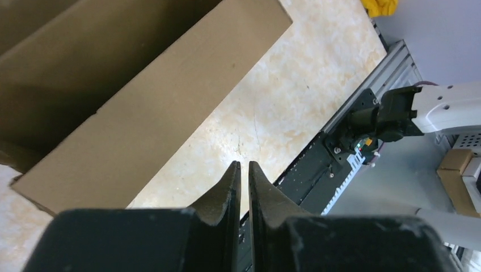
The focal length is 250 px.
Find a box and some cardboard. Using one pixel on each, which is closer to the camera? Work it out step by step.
Box: pixel (458, 157), depth: about 69.4 cm
Cardboard: pixel (94, 173), depth: about 16.2 cm
Comparison: 16.2 < 69.4
Closer: cardboard
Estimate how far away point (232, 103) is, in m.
0.416
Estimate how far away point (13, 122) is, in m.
0.195
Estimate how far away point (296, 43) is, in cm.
48.7
